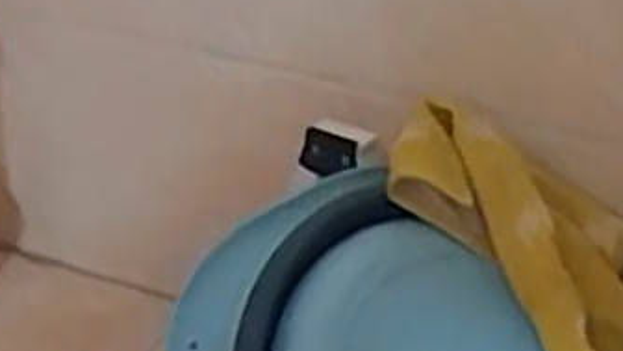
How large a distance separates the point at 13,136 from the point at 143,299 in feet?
0.688

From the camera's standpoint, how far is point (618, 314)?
3.132 feet

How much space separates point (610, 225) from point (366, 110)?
0.767ft

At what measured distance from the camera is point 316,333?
88.6 centimetres

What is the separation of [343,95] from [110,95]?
0.237m

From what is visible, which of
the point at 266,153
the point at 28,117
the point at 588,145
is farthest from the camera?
the point at 28,117

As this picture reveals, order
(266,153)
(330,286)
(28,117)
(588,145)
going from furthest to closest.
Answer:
(28,117) > (266,153) > (588,145) > (330,286)

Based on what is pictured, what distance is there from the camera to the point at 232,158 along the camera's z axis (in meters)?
1.115

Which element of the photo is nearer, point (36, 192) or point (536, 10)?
point (536, 10)

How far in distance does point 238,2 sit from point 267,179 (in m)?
0.158

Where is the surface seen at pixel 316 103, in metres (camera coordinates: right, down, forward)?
(0.004, -0.063, 1.065)

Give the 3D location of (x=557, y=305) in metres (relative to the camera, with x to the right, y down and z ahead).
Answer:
(0.184, 0.097, 0.903)

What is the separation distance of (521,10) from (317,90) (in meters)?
0.204

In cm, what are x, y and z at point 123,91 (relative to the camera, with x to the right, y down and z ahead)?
(-17.5, -7.7, 114.8)

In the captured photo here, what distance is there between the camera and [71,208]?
1243 millimetres

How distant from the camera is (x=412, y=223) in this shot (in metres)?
0.917

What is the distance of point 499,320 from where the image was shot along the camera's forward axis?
0.905 metres

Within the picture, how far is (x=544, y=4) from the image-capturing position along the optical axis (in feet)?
3.038

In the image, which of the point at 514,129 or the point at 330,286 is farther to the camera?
the point at 514,129

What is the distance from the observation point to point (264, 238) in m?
0.921

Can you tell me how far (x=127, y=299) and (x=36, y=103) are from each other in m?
0.219

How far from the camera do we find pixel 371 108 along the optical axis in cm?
104.8

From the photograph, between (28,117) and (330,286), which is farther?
(28,117)
